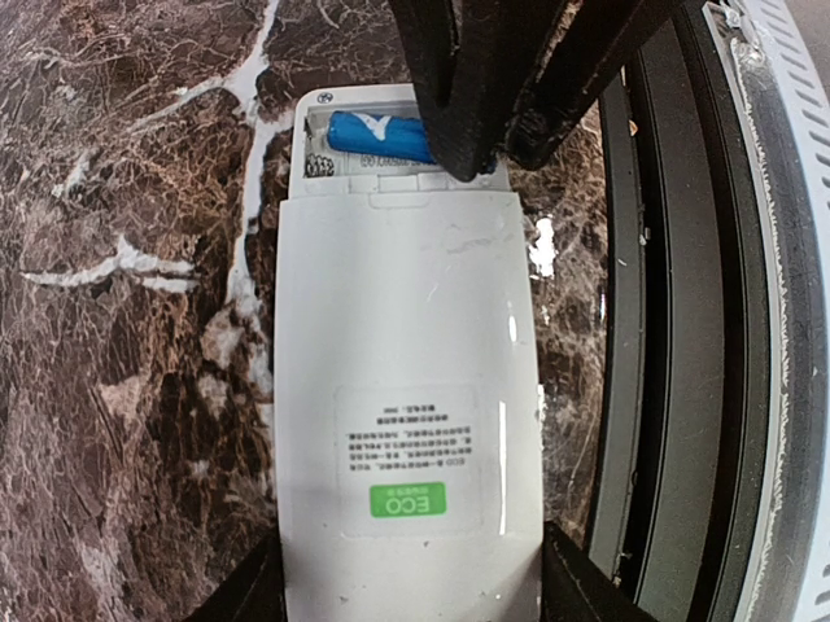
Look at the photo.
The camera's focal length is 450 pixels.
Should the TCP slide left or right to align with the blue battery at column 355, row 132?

Left

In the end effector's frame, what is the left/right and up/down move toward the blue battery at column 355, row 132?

Left 0.014 m; up 0.085 m

